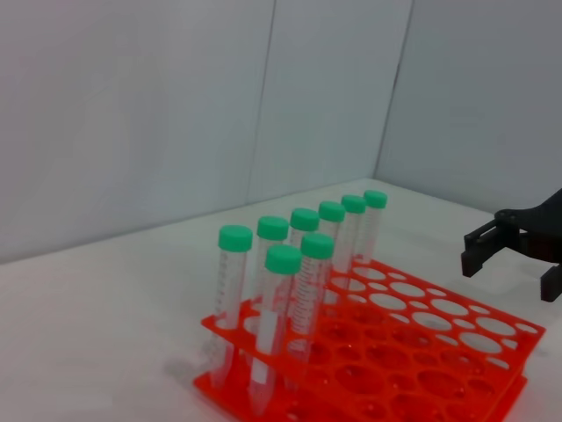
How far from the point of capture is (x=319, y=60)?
0.768 metres

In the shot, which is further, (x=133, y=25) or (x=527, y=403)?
(x=133, y=25)

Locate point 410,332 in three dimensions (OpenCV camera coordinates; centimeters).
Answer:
(9.3, 8.2, 36.9)

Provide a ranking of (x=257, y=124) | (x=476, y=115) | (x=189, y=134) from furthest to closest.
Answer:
(x=476, y=115)
(x=257, y=124)
(x=189, y=134)

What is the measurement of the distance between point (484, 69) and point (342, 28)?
0.869 ft

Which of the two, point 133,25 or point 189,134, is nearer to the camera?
point 133,25

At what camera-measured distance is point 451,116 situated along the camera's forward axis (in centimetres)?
92.7

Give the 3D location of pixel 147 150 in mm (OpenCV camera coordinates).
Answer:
(-137, -67, 575)

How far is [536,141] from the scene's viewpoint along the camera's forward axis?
0.861 m

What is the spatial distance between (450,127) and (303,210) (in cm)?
64.0

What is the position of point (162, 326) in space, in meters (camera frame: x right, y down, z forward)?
(-0.089, 0.089, 0.424)

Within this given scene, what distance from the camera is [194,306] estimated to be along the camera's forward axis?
461 millimetres

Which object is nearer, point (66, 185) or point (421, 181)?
point (66, 185)

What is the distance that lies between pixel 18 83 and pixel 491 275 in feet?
1.777

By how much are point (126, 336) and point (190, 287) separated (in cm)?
9.7

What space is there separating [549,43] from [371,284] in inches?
23.86

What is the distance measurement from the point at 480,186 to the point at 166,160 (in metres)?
0.571

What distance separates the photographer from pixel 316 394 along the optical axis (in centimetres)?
28.9

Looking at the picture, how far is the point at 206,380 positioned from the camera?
35.4cm

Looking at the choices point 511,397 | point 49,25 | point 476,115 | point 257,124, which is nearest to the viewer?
point 511,397

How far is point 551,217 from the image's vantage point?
42.6 centimetres

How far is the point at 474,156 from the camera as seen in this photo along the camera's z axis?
3.011 feet

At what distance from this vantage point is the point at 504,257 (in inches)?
28.35
